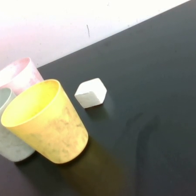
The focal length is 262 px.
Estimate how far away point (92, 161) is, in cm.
26.3
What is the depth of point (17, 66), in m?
0.463
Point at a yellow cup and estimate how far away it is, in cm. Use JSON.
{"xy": [47, 122], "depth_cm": 23.5}
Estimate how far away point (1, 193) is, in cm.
28.8
